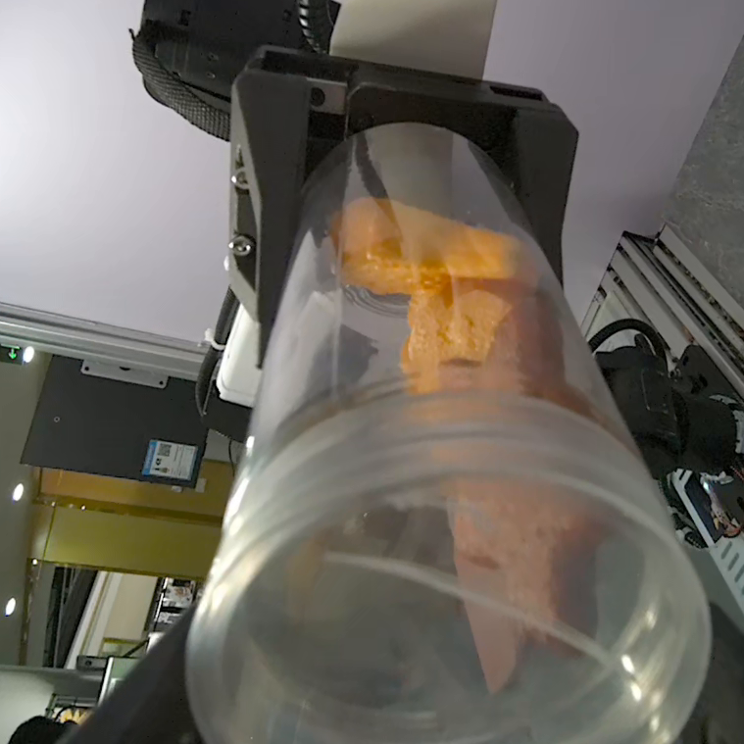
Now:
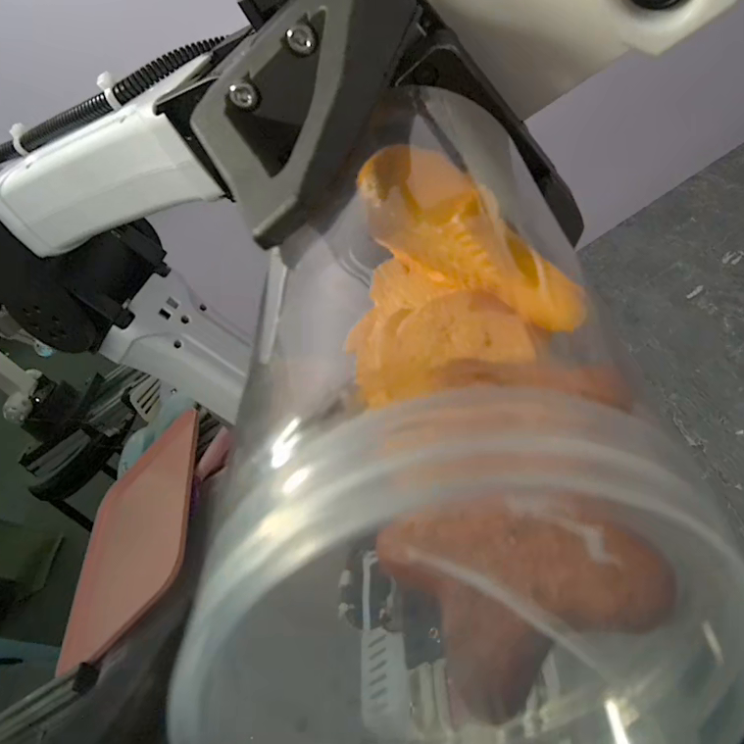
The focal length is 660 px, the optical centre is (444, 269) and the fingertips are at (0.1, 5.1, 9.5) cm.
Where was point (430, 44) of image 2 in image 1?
[351, 90]
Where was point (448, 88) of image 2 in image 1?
[382, 123]
